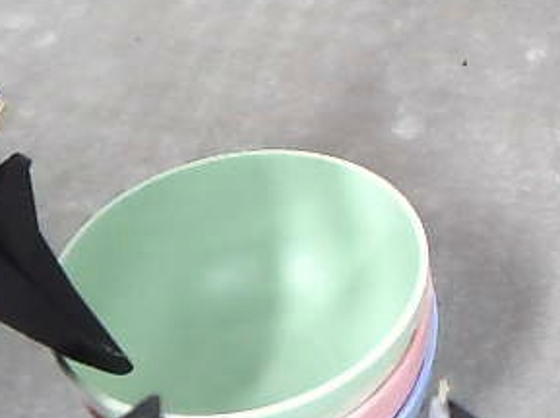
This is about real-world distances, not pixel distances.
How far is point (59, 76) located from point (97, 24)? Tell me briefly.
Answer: It's about 51 mm.
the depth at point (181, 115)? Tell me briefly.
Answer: Looks like 545 mm.
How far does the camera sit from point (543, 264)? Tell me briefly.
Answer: About 428 mm from the camera.
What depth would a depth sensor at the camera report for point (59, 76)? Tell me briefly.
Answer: Roughly 591 mm from the viewpoint.
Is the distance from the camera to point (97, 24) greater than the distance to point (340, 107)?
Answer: Yep.
